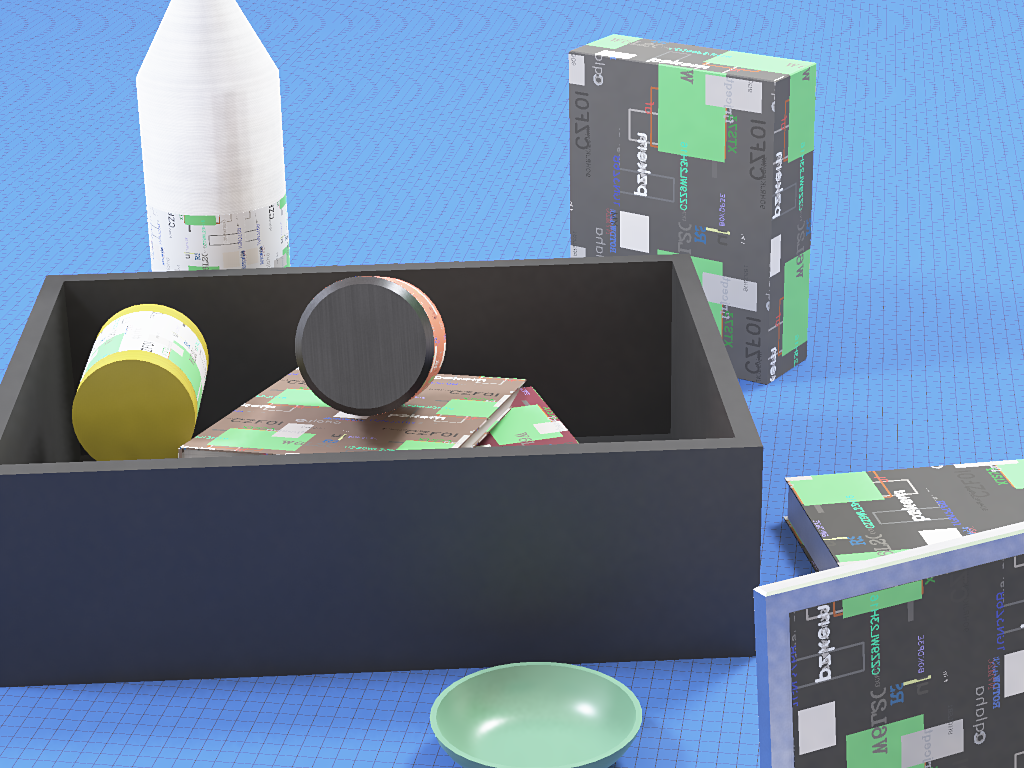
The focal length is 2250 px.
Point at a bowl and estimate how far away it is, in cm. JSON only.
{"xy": [536, 717], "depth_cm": 111.4}
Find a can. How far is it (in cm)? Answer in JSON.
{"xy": [369, 344], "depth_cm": 118.5}
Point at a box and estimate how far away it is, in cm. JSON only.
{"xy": [701, 180], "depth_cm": 149.8}
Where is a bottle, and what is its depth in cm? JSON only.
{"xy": [141, 385], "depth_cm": 119.6}
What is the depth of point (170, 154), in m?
1.375
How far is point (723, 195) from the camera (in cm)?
149.2
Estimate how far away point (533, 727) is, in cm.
110.7
